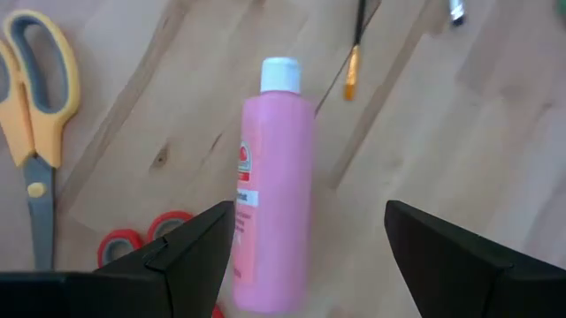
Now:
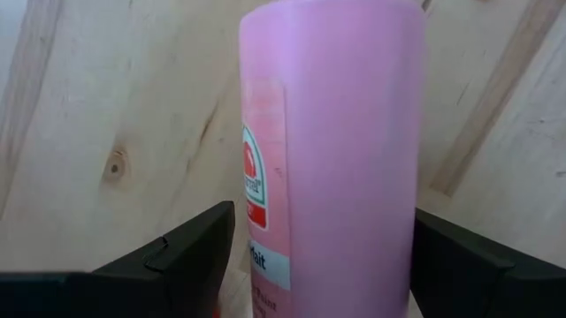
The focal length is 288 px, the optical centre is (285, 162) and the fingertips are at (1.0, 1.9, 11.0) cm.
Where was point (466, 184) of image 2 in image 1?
[344, 182]
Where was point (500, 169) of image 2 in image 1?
[360, 176]
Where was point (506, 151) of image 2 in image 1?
[362, 168]
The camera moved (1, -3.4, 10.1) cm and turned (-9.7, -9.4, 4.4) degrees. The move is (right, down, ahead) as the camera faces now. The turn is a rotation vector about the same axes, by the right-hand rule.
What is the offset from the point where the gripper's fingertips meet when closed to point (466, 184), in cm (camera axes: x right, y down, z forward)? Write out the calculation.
Match in image 1: (344, 182)
Lens distortion: small
Without the rotation = (344, 182) rotated by (9.7, 9.4, -4.4) degrees = (395, 126)
Parallax in x = 395 − 466 = -71 px
Pixels from centre = 395 − 285 = 110 px
Depth = (focal length × move right − pixels from centre × move ahead) / parallax = (288 × 1 − 110 × 10.1) / (-71) = (288 − 1111) / (-71) = -823 / (-71) = 11.6 cm
Right of the camera = (x − centre x) × depth / focal length = (466 − 285) × 11.6 / 288 = 7.3 cm
Down from the camera = (y − centre y) × depth / focal length = (184 − 162) × 11.6 / 288 = 0.9 cm
From the fingertips = (right, down, depth) − fingertips = (7.3, 0.9, 11.6) − (1.0, 1.9, 11.0) = (6.3, -1.0, 0.6) cm
Would closing now pinch that exact spot? no
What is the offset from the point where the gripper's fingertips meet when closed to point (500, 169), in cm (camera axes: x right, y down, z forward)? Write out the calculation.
Match in image 1: (360, 176)
Lens distortion: small
Without the rotation = (360, 176) rotated by (9.7, 9.4, -4.4) degrees = (413, 118)
Parallax in x = 413 − 500 = -87 px
Pixels from centre = 413 − 285 = 128 px
Depth = (focal length × move right − pixels from centre × move ahead) / parallax = (288 × 1 − 128 × 10.1) / (-87) = (288 − 1292.8) / (-87) = -1004.8 / (-87) = 11.5 cm
Right of the camera = (x − centre x) × depth / focal length = (500 − 285) × 11.5 / 288 = 8.6 cm
Down from the camera = (y − centre y) × depth / focal length = (169 − 162) × 11.5 / 288 = 0.3 cm
From the fingertips = (right, down, depth) − fingertips = (8.6, 0.3, 11.5) − (1.0, 1.9, 11.0) = (7.6, -1.6, 0.5) cm
Would closing now pinch that exact spot? no
